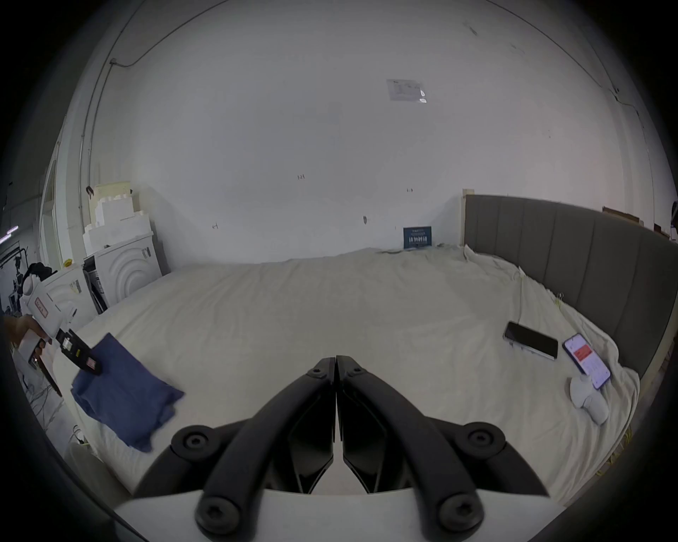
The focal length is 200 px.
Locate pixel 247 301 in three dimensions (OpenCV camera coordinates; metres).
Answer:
(-0.324, 0.104, 0.651)

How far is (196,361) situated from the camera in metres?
0.37

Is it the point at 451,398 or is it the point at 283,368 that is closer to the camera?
the point at 451,398

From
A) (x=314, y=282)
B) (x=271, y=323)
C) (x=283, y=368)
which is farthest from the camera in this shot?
(x=314, y=282)

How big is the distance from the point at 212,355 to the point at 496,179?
164.8cm

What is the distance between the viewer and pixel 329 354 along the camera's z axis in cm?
39.7

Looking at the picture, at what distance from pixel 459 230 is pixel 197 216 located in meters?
1.75

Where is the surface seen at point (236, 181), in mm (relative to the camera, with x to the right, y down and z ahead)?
(-638, -560, 1063)

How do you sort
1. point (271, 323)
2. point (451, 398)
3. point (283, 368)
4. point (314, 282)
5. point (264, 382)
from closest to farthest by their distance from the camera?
point (451, 398), point (264, 382), point (283, 368), point (271, 323), point (314, 282)

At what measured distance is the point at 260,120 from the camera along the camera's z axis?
922 mm

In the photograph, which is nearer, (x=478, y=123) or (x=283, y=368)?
(x=283, y=368)

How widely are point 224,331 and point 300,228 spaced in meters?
0.80

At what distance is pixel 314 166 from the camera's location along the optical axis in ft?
3.36

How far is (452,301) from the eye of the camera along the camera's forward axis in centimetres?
50.6

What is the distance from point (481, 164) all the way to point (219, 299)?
5.176 ft

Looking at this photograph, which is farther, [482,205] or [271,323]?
[482,205]

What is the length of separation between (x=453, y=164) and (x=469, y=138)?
23.2 centimetres

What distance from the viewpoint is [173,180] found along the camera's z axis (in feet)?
3.45

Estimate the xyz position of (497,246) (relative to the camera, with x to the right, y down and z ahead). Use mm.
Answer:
(681, -109, 690)

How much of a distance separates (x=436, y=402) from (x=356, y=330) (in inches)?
9.73

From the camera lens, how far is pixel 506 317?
1.269ft

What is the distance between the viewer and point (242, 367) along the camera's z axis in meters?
0.37

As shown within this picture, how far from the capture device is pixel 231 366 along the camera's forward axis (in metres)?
0.37
